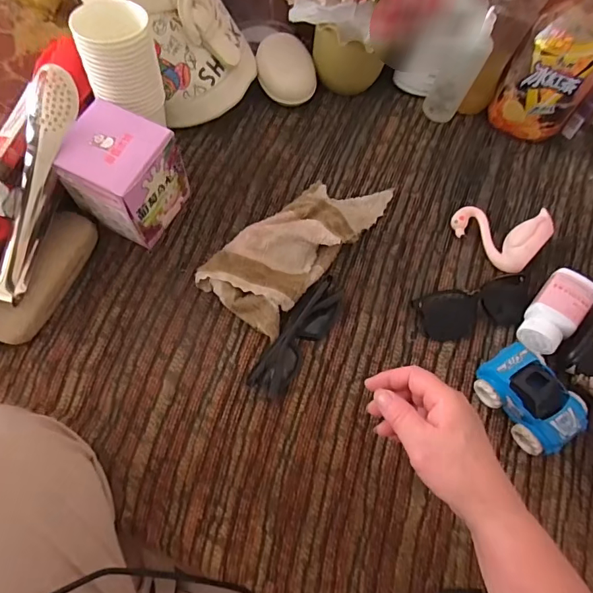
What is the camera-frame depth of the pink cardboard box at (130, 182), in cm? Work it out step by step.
Edge pixels: (69, 132), (182, 207)
Actual span across the line of sight ≈ 14.9 cm
Apparent span = √((182 - 69)² + (207 - 132)²) = 136 px
Focal length ≈ 450 px
Depth = focal length × actual span / apparent span = 450 × 14.9 / 136 = 49.3 cm
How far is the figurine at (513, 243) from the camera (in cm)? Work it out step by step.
Edge pixels: (450, 227), (554, 231)
Actual span across the line of sight ≈ 12.5 cm
Apparent span = √((554 - 450)² + (231 - 227)²) = 104 px
Depth = focal length × actual span / apparent span = 450 × 12.5 / 104 = 54.1 cm
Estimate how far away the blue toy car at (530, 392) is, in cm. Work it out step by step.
Edge pixels: (494, 356), (569, 443)
Actual span across the line of sight ≈ 11.8 cm
Apparent span = √((569 - 494)² + (443 - 356)²) = 115 px
Depth = focal length × actual span / apparent span = 450 × 11.8 / 115 = 46.2 cm
